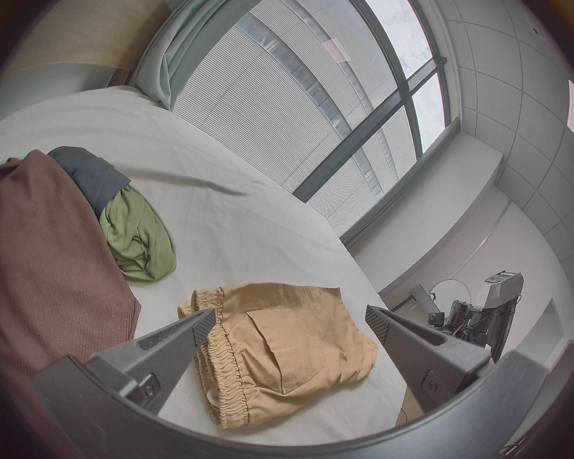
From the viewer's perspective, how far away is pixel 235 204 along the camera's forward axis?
47.9 centimetres

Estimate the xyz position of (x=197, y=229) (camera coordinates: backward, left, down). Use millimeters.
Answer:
(-291, 176, 1)

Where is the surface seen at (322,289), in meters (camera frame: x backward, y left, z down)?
(-0.440, -0.101, 0.173)

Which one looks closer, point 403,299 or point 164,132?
point 164,132

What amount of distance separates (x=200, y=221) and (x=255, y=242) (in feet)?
0.500

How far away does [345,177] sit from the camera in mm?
1557

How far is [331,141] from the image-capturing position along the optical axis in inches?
51.78

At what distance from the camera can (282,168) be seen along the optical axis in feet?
4.331

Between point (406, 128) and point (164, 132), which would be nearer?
point (164, 132)

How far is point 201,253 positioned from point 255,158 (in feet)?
3.541

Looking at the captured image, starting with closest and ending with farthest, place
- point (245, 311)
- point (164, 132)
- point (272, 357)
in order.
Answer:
point (272, 357), point (245, 311), point (164, 132)

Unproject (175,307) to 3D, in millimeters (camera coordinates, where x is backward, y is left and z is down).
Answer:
(-169, 144, 100)

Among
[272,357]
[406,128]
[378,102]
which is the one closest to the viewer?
[272,357]

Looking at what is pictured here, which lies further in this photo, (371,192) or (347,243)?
(347,243)

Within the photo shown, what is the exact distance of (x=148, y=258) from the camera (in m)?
0.162

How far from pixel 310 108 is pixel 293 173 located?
1.870 ft

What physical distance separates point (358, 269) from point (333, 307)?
2.646ft

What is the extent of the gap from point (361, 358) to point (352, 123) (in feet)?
5.476

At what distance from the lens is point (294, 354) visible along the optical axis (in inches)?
7.40

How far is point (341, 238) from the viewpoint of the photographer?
6.858 feet

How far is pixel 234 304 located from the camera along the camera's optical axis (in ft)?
0.596

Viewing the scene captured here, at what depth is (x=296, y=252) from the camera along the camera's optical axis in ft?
1.809

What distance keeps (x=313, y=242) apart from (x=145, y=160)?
71.4 cm
